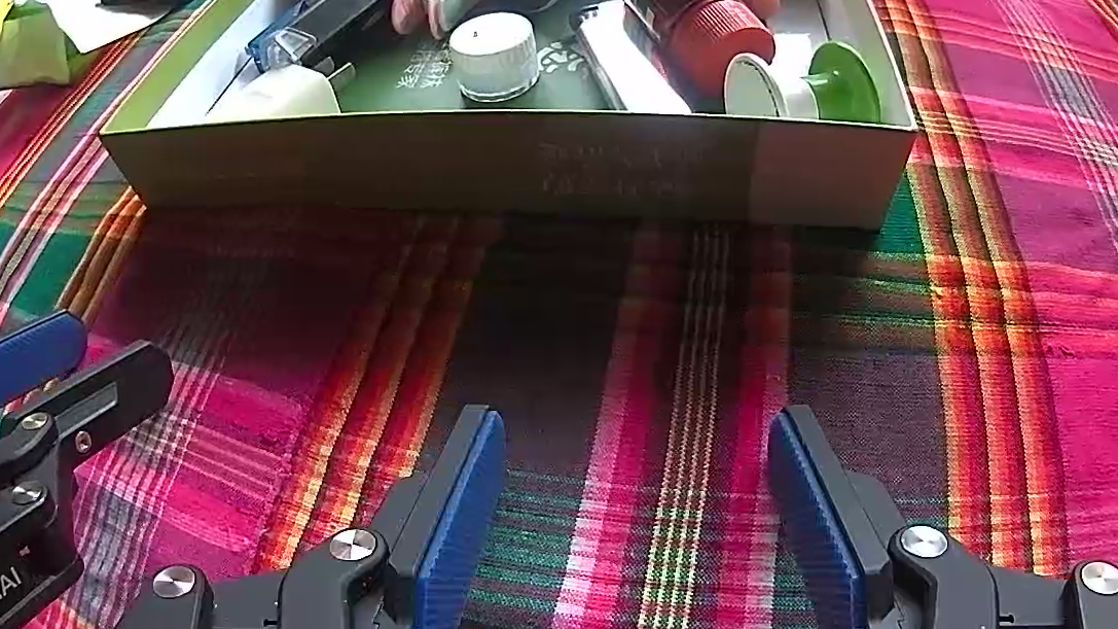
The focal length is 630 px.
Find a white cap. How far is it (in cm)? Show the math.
Pixel: (492, 56)
Edge pixels: (450, 65), (537, 51)
Apparent size = sqrt((537 - 450)**2 + (65 - 51)**2) = 88 px
Real size ~ 2.7 cm
Depth = focal length * real size / apparent size = 630 * 2.7 / 88 = 19.3 cm
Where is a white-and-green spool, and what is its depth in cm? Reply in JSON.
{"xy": [800, 86], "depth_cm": 15.1}
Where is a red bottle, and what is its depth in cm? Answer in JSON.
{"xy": [697, 4], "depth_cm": 17.6}
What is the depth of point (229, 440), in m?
0.13
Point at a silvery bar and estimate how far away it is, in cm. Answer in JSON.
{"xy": [625, 66], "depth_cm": 18.7}
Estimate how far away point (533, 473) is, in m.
0.12
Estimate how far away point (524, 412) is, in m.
0.13
